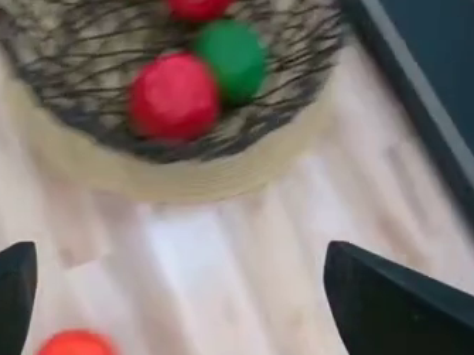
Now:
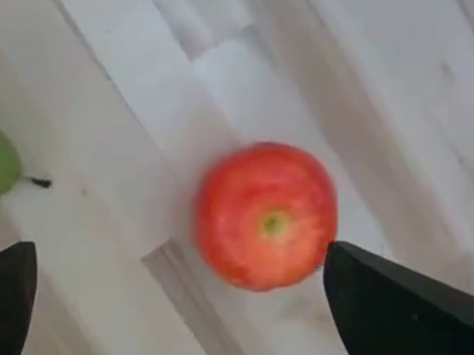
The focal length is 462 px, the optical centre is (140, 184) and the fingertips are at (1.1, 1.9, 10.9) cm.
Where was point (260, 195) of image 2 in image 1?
out of view
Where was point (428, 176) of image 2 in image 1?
out of view
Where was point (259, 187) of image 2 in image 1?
out of view
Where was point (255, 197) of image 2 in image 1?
out of view
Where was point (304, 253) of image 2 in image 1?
out of view
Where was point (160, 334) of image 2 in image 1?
out of view
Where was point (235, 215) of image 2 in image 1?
out of view
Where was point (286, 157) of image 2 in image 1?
[94, 341]
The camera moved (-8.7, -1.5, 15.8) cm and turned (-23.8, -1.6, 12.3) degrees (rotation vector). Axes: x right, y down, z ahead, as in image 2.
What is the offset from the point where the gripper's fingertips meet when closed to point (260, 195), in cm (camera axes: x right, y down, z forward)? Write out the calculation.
Match in image 1: out of view, so can't triangulate
Depth by eye ≈ 21.9 cm
Right of the camera = (x - centre x) × depth / focal length = (260 - 140) × 21.9 / 462 = 5.7 cm
Down from the camera = (y - centre y) × depth / focal length = (195 - 184) × 21.9 / 462 = 0.5 cm
Offset = (right, down, depth) - fingertips = (5.7, 0.5, 21.9) - (1.1, 1.9, 10.9) = (4.6, -1.4, 11.0) cm
Would the fingertips close on that exact spot? no
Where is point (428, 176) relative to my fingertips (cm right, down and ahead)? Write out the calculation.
Match in image 1: out of view, so can't triangulate
Depth by eye ≈ 28.9 cm
Right of the camera ≈ 18.2 cm
Down from the camera ≈ -0.5 cm
Offset = (right, down, depth) - fingertips = (18.2, -0.5, 28.9) - (1.1, 1.9, 10.9) = (17.1, -2.4, 18.0) cm
Would the fingertips close on that exact spot? no
